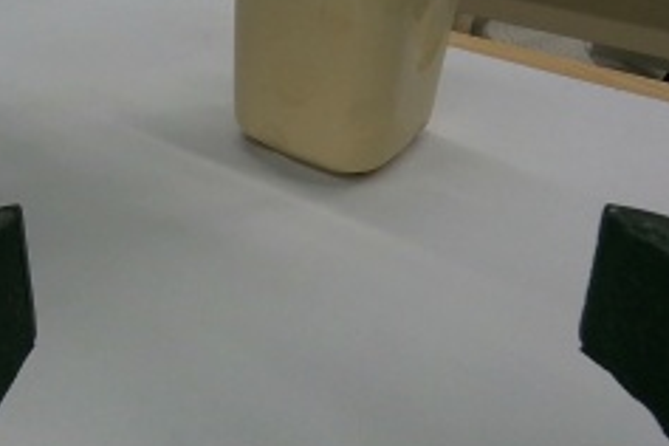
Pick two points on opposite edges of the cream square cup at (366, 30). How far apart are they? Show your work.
True size ≈ 9.3 cm
Opposite edges: (234, 24), (446, 35)
Apparent size = √((446 - 234)² + (35 - 24)²) = 212 px
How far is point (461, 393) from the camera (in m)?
0.183
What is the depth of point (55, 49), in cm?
40.4
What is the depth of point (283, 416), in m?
0.175
